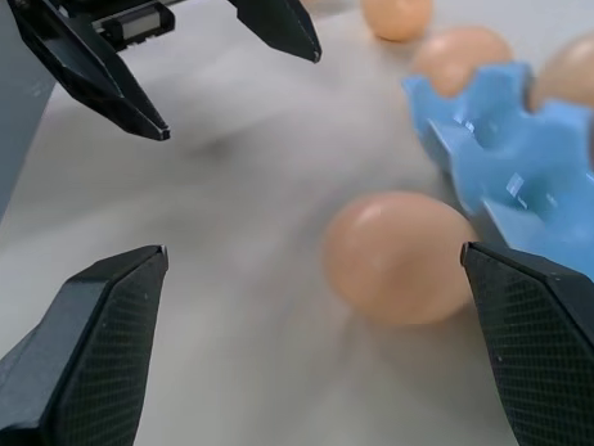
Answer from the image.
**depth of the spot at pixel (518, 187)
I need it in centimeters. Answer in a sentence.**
Measured from the camera, the spot at pixel (518, 187) is 18.6cm away.

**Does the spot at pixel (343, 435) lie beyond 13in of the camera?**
no

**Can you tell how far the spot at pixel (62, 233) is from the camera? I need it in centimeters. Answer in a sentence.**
From the viewpoint of this photo, the spot at pixel (62, 233) is 19.9cm away.

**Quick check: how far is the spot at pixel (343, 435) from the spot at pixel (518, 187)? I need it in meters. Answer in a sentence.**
In the real scene, the spot at pixel (343, 435) and the spot at pixel (518, 187) are separated by 0.109m, point to point.

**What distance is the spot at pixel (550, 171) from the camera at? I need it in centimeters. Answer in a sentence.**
The spot at pixel (550, 171) lies at roughly 18.1cm from the camera.

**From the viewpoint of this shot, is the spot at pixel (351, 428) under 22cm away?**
yes

